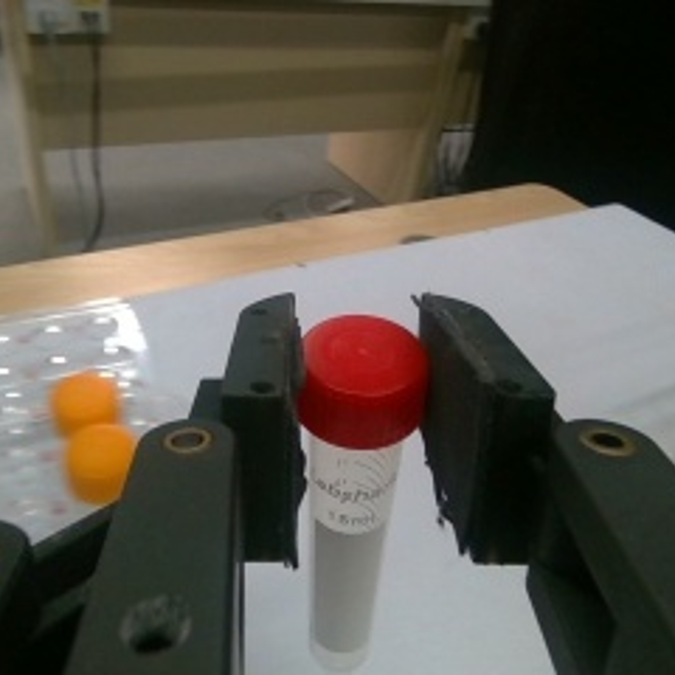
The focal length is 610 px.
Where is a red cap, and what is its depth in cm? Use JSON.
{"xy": [364, 392], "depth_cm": 9.7}
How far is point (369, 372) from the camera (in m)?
0.100
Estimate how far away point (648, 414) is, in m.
0.390
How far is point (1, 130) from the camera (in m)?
2.394
